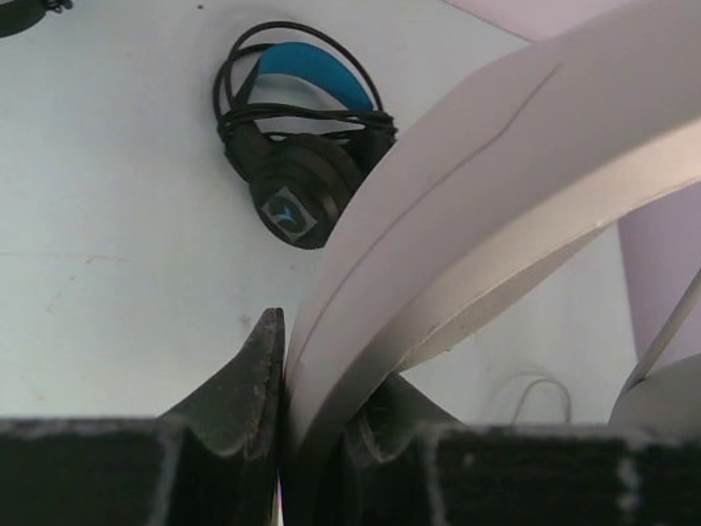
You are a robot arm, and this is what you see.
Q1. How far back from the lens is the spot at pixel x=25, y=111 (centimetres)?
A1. about 41.9 cm

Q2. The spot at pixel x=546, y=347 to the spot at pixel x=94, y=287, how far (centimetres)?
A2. about 53.3 cm

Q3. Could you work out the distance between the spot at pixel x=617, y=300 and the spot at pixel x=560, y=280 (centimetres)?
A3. about 12.8 cm

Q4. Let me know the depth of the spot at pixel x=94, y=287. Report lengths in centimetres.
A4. about 42.3 cm

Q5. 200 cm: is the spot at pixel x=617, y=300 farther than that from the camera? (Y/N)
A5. N

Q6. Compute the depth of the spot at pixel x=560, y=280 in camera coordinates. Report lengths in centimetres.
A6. about 75.9 cm

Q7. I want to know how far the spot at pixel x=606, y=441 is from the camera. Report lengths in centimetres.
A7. about 3.5 cm

